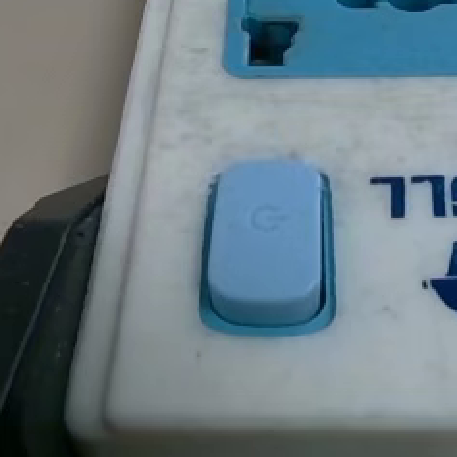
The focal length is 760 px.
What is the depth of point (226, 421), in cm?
6.5
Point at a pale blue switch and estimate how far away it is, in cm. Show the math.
Position in the image: (268, 245)
Edge pixels: (209, 243), (321, 243)
Apparent size = 321 - 209 = 112 px
True size ≈ 1.1 cm
Depth = focal length * true size / apparent size = 760 * 1.1 / 112 = 7.5 cm
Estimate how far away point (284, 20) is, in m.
0.102
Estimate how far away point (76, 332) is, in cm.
7.2
